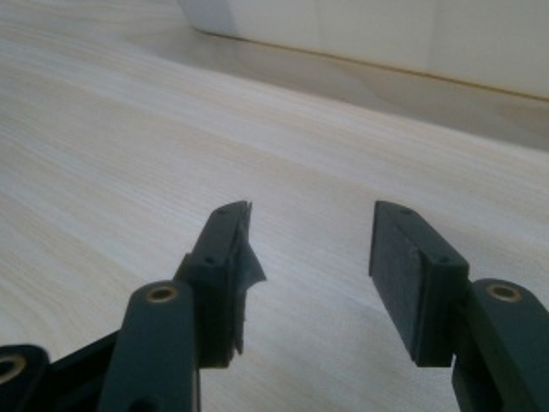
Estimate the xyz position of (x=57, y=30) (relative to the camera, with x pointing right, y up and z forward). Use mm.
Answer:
(-170, 138, 291)

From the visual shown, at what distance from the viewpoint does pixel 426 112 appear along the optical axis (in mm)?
177

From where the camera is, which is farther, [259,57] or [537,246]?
[259,57]

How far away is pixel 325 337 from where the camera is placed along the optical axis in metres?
0.135

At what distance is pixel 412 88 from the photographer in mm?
187

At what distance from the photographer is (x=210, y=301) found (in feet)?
0.240

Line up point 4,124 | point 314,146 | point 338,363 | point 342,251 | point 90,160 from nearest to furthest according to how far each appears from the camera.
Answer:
1. point 338,363
2. point 342,251
3. point 314,146
4. point 90,160
5. point 4,124

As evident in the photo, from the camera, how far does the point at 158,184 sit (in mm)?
188

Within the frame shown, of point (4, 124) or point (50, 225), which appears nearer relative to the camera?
point (50, 225)

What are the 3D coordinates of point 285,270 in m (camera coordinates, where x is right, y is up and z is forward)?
(0.005, -0.026, 0.151)

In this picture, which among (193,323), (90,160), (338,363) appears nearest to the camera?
(193,323)

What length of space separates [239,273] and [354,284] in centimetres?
7.1

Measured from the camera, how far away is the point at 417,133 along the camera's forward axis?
172 mm

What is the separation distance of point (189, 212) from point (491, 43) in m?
0.150

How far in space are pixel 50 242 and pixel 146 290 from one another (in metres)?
0.143

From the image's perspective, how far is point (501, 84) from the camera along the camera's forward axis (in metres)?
0.168

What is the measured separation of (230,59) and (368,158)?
0.113 meters

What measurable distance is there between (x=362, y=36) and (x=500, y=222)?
0.365ft

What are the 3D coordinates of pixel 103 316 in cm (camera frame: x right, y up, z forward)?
(-7.2, -4.7, 15.7)

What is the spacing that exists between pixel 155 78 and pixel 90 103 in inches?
1.74

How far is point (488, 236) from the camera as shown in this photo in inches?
5.56

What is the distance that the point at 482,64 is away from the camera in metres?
0.164

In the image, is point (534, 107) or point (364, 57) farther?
point (364, 57)
